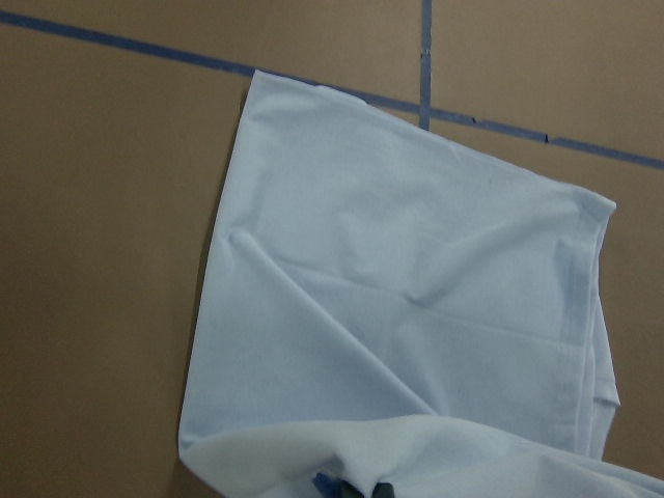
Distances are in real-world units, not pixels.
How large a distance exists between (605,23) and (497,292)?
0.334 metres

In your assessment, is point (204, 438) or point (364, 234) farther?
point (364, 234)

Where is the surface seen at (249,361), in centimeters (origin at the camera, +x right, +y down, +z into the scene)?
(-5.9, 7.8, 34.3)

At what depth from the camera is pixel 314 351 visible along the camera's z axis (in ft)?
1.171

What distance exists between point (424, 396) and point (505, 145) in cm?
23.8

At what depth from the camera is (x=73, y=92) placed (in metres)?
0.354

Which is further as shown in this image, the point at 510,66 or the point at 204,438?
the point at 510,66

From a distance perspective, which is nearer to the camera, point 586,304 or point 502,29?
point 586,304

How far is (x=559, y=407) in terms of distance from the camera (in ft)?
1.300

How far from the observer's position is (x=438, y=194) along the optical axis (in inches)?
16.18

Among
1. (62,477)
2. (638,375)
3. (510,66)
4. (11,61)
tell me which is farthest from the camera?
(510,66)

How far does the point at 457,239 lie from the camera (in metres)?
0.407

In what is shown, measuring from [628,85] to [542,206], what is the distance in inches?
7.49

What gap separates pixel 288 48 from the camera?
40.8cm

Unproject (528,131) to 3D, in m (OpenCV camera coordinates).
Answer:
(0.184, -0.113, 0.453)

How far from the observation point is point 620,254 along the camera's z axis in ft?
1.471

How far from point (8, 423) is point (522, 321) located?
1.246 ft

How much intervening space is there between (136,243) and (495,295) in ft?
0.937

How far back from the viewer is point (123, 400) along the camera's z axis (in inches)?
12.53

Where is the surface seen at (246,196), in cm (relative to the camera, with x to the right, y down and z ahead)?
(-6.6, -4.2, 36.8)

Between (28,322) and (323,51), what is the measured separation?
30.8 centimetres

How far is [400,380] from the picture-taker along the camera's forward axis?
36.8cm

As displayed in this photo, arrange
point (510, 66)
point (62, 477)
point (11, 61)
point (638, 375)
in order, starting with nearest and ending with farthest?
point (62, 477) → point (11, 61) → point (638, 375) → point (510, 66)
